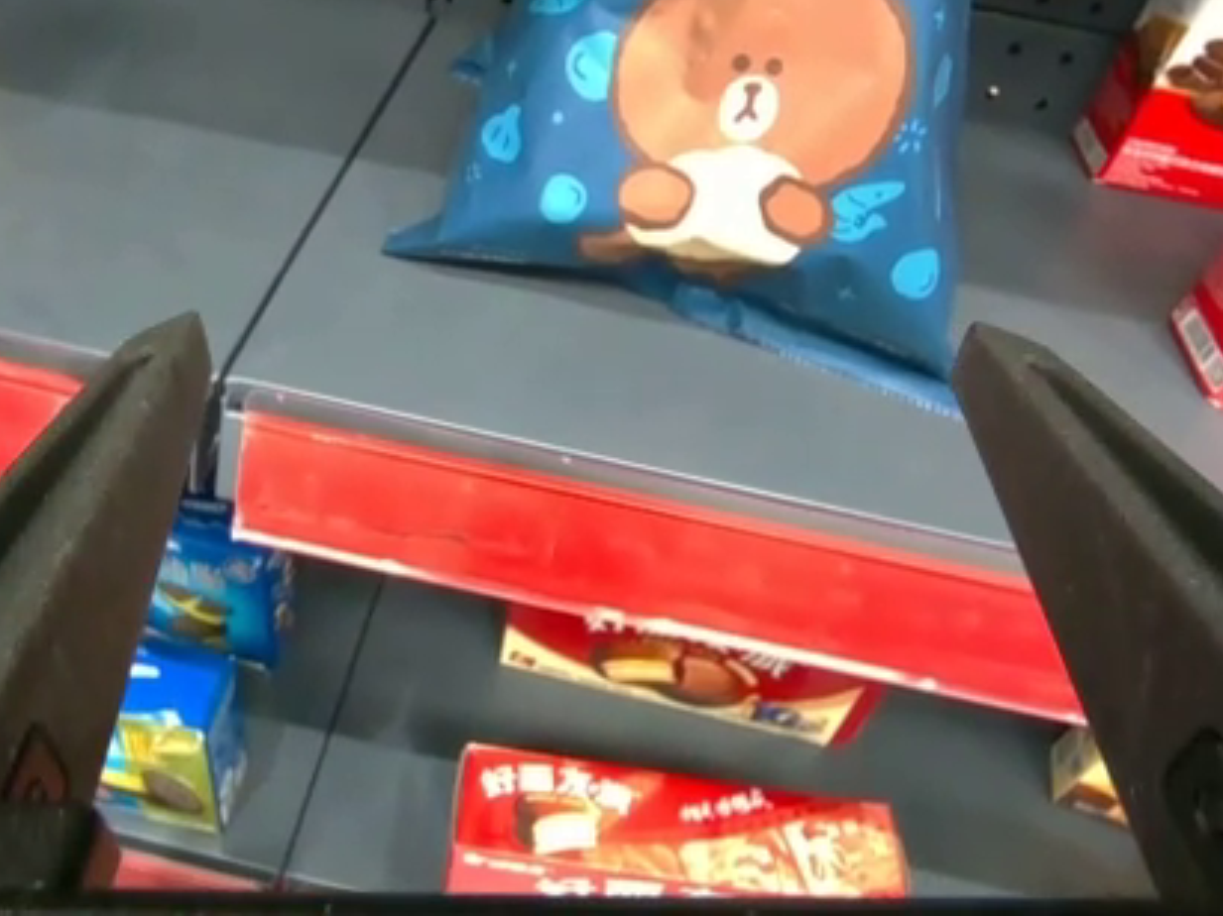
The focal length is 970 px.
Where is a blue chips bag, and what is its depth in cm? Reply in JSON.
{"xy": [706, 159], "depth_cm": 29.2}
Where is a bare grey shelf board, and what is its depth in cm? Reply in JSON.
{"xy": [944, 756], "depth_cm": 69.1}
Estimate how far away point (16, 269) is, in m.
0.326
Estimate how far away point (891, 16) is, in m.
0.270
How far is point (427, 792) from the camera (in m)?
0.638
